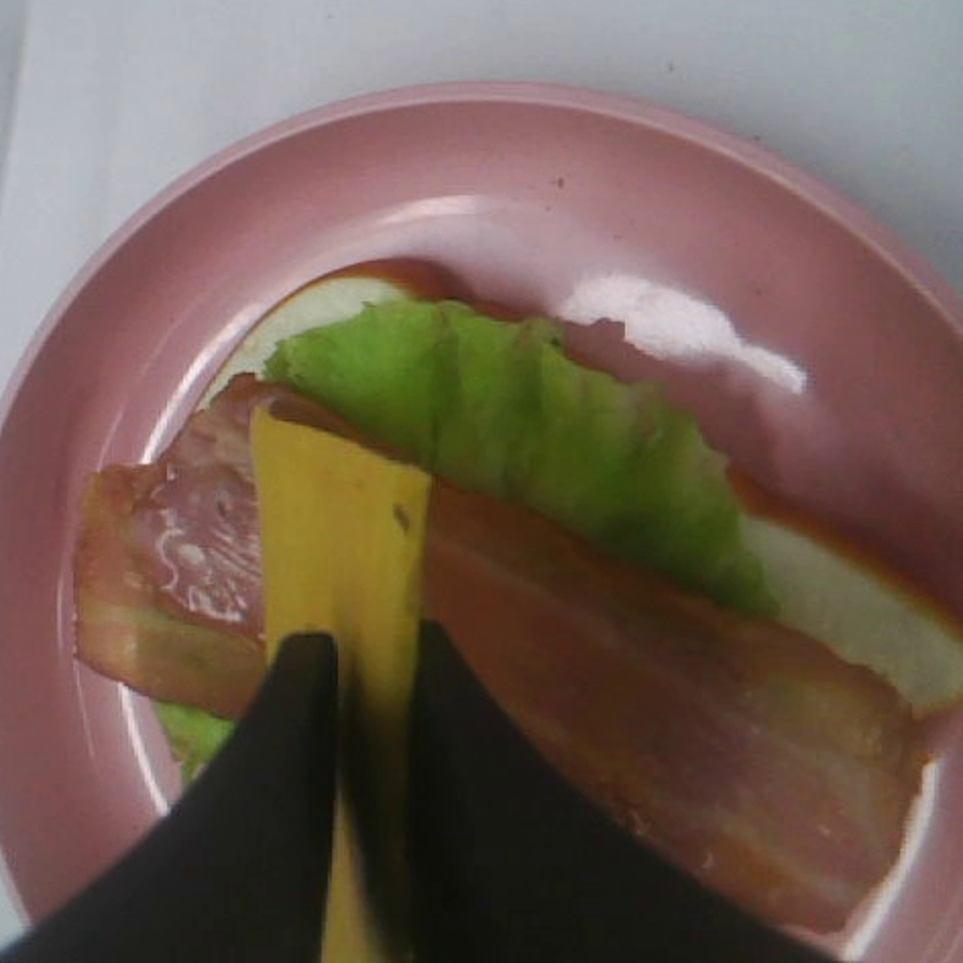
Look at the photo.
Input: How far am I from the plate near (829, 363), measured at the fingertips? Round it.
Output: roughly 0.10 m
